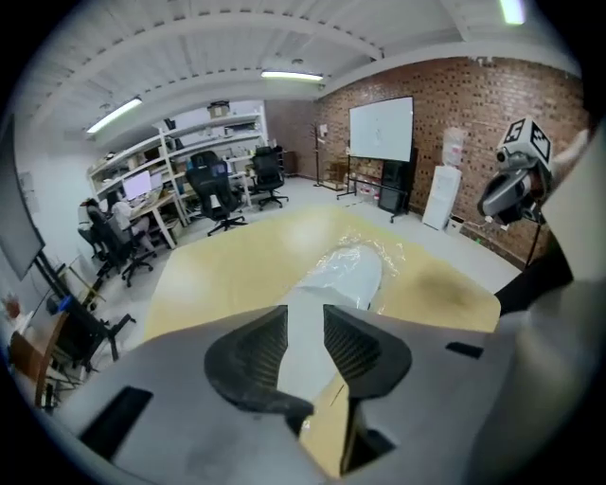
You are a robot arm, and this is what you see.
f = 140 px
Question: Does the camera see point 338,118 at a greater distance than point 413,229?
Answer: Yes.

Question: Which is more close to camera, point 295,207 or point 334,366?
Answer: Point 334,366.

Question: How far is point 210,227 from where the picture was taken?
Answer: Approx. 2.2 m.

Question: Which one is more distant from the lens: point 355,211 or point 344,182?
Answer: Point 344,182.

